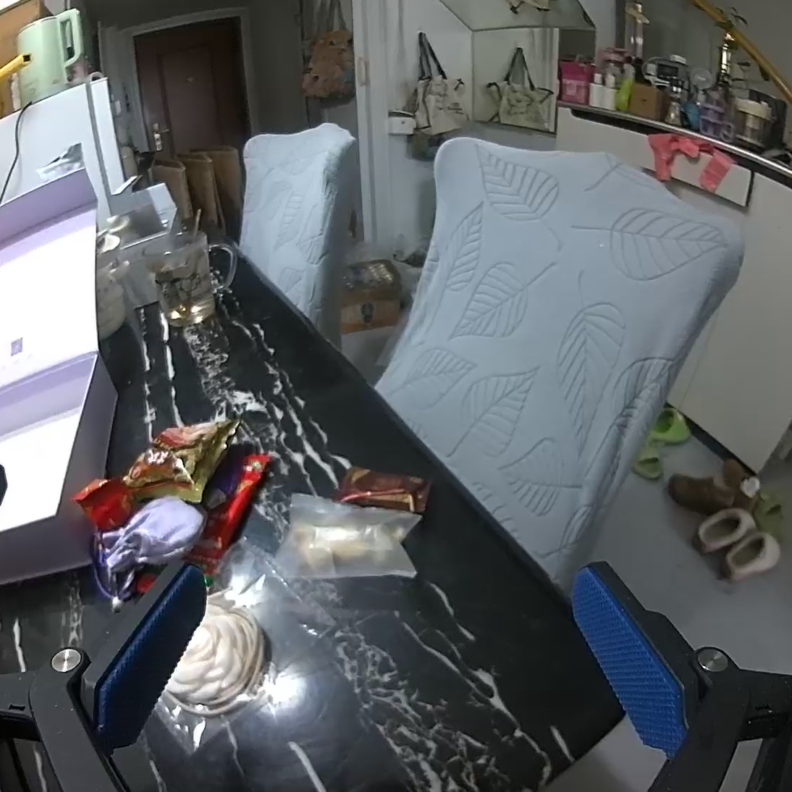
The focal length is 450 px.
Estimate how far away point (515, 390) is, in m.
0.538
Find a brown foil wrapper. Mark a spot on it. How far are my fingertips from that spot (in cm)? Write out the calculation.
Where the fingertips would meet: pixel (393, 554), depth ~ 12.9 cm
Brown foil wrapper: pixel (364, 488), depth ~ 31.2 cm
Forward = object depth - fingertip depth = 31.2 - 12.9 = 18.3 cm
Right of the fingertips ~ -1.9 cm
Down from the fingertips ~ 0.3 cm
Total distance = sqrt(forward**2 + right**2 + down**2) = sqrt(18.3**2 + (-1.9)**2 + 0.3**2) = 18.4 cm
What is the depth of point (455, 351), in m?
0.605
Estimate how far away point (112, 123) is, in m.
0.745
